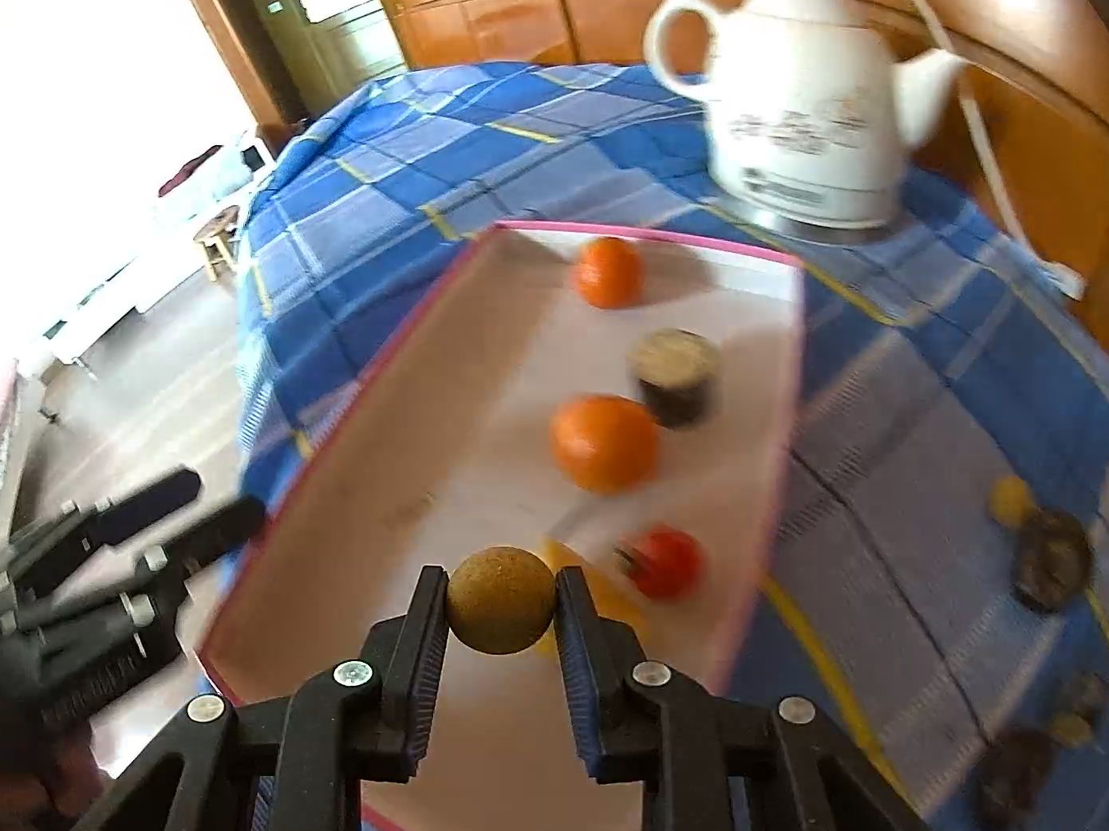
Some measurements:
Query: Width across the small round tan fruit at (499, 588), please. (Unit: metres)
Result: 0.025
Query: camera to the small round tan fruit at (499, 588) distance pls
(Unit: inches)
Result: 4.2
